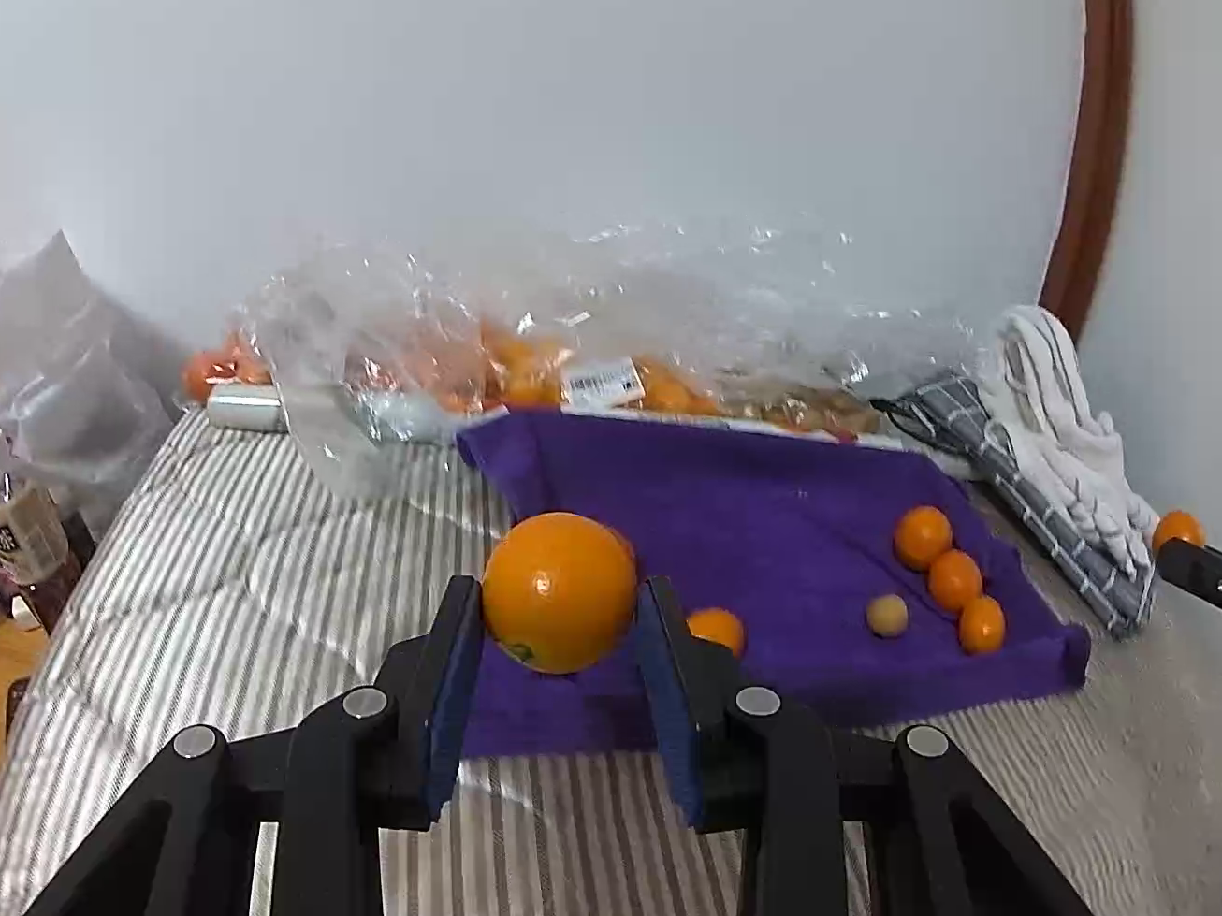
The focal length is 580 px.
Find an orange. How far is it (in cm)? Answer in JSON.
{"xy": [560, 575], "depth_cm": 10.7}
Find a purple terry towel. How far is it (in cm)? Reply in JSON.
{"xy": [773, 530], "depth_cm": 34.5}
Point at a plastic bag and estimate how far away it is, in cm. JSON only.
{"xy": [383, 343], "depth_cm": 37.4}
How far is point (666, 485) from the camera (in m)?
0.37
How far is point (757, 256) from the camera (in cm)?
43.2
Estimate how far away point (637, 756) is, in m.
0.21
